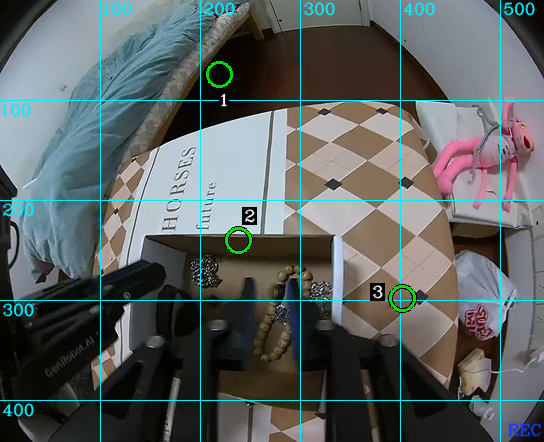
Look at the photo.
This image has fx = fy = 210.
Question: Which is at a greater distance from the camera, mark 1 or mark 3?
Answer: Mark 1

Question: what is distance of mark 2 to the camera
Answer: 15.9cm

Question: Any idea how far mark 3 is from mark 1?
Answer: 167.8cm

